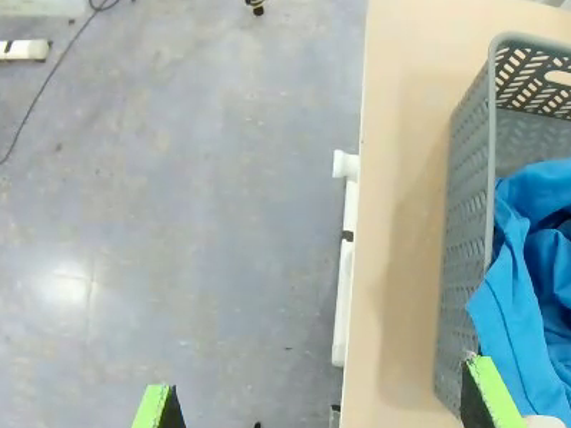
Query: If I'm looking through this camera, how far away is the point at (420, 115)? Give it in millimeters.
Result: 466 millimeters from the camera.
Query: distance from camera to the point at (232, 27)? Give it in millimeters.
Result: I'd say 1430 millimeters.
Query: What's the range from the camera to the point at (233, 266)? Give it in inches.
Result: The camera is 52.2 inches from the point at (233, 266).
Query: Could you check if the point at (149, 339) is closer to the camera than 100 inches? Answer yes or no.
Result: Yes
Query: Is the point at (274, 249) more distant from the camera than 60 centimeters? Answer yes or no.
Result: Yes
